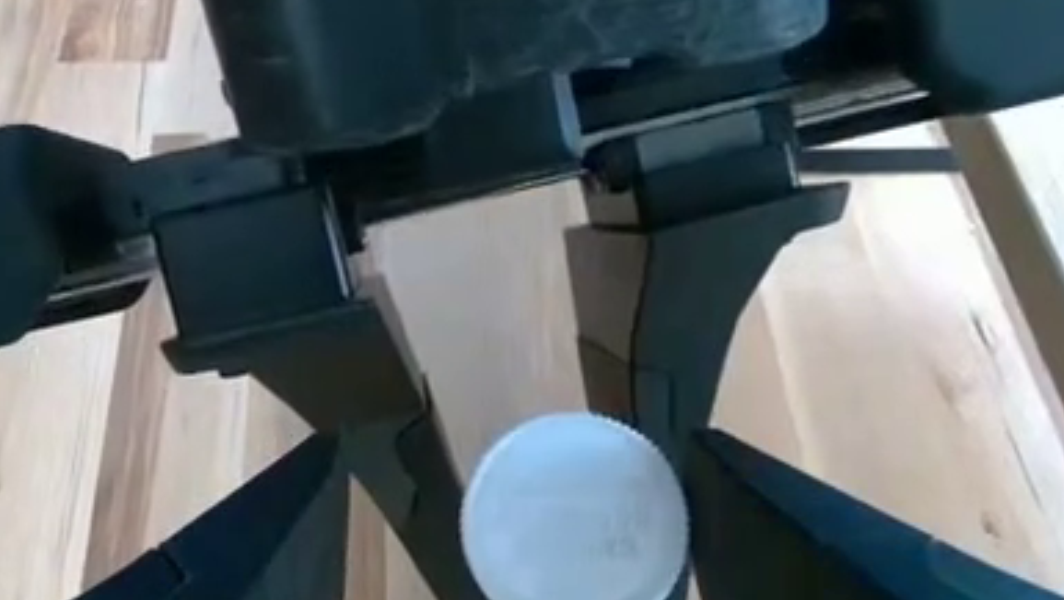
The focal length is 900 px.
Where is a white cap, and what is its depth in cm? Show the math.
Position in the image: (570, 523)
Edge pixels: (463, 506), (689, 547)
Size in pixels = √((689 - 463)² + (547 - 506)²) = 230 px
Physical size ≈ 2.6 cm
Distance from the camera = focal length · physical size / size in pixels = 900 · 2.6 / 230 = 10.2 cm
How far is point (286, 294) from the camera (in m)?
0.120
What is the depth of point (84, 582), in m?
0.259
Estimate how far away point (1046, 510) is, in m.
0.283
